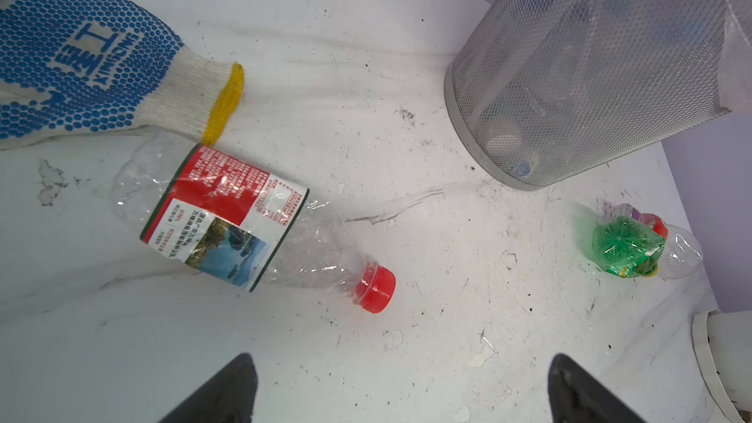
**Question:** Seen from the wrist camera, if a straight sideways move brings the gripper against the red-capped bottle @ [232, 216], which side of the red-capped bottle @ [232, 216], left or right, stays untouched?
**Answer:** left

**Question:** If this photo were mirrored left-to-right, would the red-capped bottle @ [232, 216] then appear to the right of the blue-dotted glove @ [81, 55]?
**Answer:** no

**Question:** If the blue-dotted glove @ [81, 55] switched sides relative to the gripper, would it end up on the camera's left?
**Answer:** no

**Question:** In a Cartesian frame with y pointing up over the image, would subtracting the y of the blue-dotted glove @ [81, 55] from the y of the red-capped bottle @ [232, 216] give a positive or negative number?
**Answer:** negative

